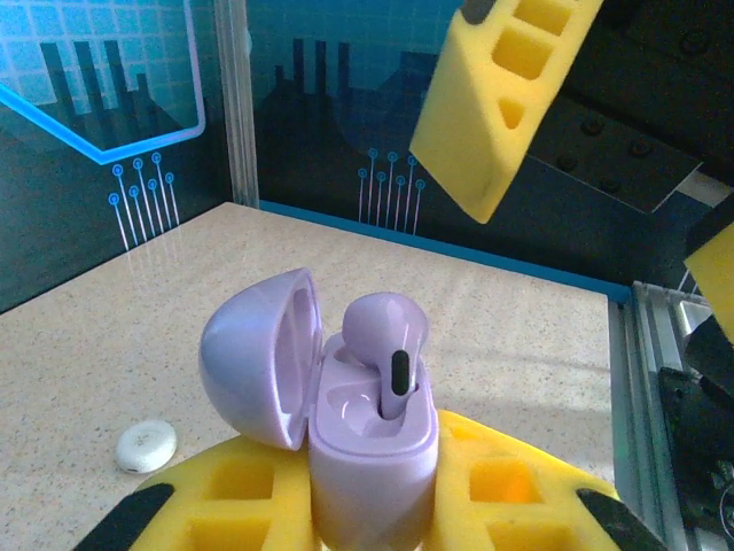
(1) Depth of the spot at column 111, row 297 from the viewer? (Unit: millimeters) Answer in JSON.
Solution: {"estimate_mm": 593}
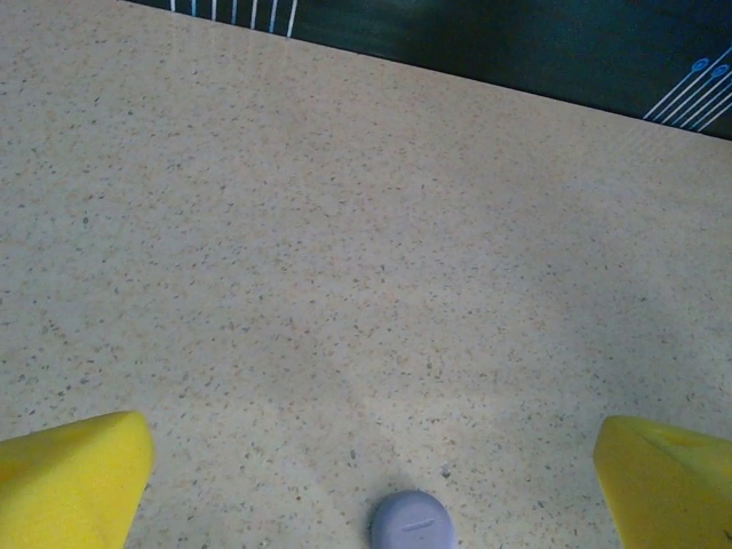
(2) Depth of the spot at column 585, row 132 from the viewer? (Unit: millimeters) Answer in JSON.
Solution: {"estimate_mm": 552}
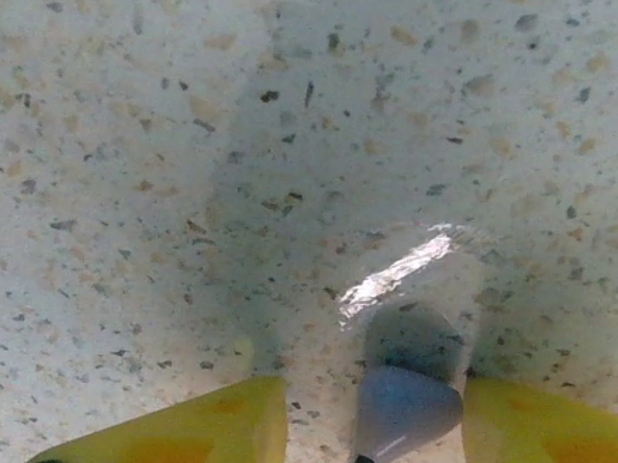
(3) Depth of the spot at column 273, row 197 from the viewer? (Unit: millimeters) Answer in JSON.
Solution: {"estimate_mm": 76}
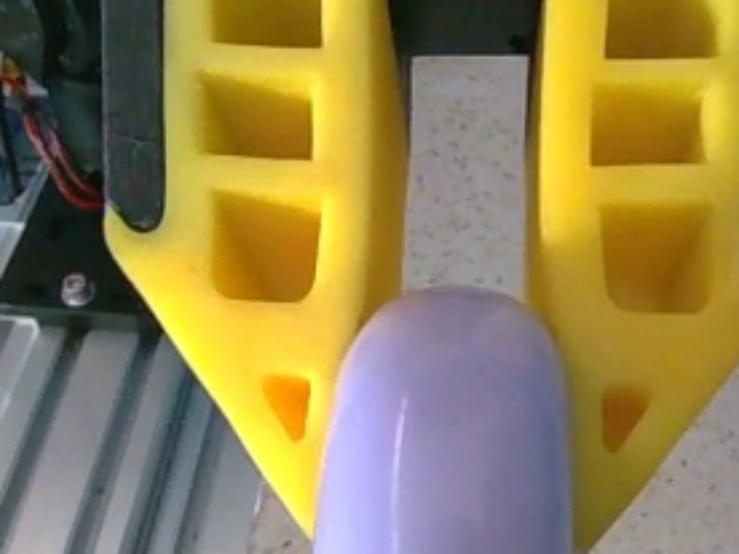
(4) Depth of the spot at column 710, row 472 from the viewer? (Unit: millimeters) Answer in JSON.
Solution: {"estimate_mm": 374}
